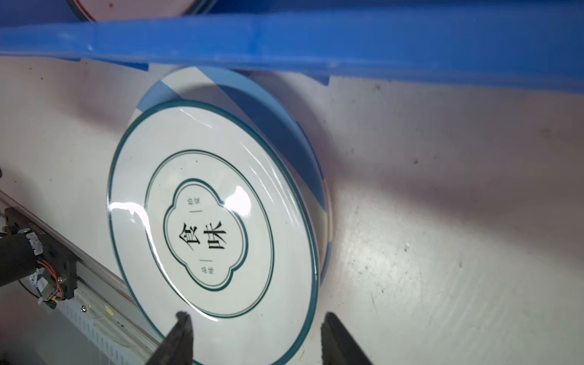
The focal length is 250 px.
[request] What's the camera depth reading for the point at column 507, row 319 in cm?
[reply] 14.8 cm
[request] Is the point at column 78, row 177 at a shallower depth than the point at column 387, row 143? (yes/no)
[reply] no
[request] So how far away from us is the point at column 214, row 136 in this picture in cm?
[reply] 16.4 cm
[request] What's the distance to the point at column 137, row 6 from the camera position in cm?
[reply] 16.8 cm
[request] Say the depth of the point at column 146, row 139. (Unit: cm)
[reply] 18.4 cm
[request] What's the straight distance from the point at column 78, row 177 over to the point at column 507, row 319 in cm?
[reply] 40.5 cm
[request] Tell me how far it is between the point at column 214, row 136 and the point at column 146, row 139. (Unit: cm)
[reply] 6.5 cm
